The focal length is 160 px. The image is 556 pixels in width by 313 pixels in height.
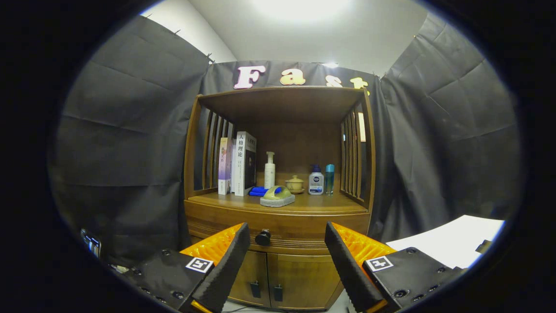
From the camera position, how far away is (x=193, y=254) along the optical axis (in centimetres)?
7.5

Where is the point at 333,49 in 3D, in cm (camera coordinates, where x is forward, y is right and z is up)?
(202.6, 90.5, 213.2)

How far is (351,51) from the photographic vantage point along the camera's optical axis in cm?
191.5

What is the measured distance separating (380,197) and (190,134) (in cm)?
133.0

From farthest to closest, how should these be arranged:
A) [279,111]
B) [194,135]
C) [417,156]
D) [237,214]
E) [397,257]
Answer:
[417,156]
[279,111]
[194,135]
[237,214]
[397,257]

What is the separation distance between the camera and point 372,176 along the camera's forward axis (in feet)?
1.14

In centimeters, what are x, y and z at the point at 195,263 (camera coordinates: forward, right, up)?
(6.0, -4.8, -6.8)

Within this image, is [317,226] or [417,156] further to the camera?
[417,156]

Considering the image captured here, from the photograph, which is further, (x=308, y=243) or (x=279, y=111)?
(x=279, y=111)

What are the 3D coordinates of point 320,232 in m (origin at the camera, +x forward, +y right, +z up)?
(0.356, 0.107, -0.224)

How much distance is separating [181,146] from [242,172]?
27.30 inches

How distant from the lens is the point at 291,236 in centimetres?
36.8

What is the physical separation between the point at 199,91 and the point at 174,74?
0.36m

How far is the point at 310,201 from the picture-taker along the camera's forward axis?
0.50 meters

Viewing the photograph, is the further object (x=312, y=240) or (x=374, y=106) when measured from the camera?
(x=374, y=106)

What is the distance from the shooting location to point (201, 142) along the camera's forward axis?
3.488ft

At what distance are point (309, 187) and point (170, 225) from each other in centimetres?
90.3

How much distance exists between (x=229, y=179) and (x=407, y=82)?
1.56 meters

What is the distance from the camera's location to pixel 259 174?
75.9 cm

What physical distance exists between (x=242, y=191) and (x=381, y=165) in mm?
1125

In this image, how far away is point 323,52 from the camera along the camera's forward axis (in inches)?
82.96

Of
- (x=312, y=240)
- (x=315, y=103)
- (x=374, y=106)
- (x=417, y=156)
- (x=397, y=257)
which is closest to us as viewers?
(x=397, y=257)

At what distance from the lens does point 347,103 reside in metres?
0.49
